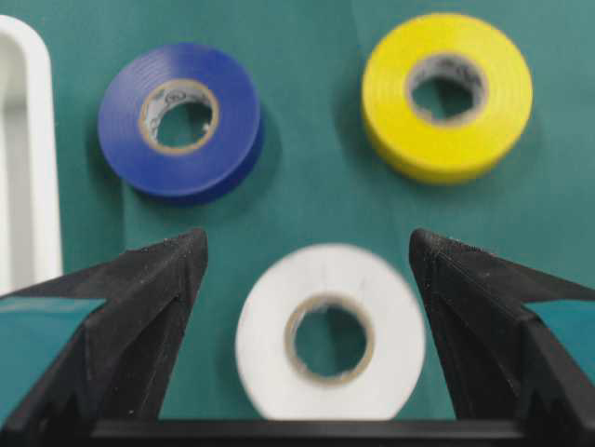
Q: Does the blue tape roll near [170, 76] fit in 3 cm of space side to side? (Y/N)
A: N.
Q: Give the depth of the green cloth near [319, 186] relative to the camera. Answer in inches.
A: Close to 10.8 in.
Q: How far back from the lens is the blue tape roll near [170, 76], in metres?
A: It's about 0.275 m away.
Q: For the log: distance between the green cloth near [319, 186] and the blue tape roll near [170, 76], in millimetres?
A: That's roughly 86 mm.
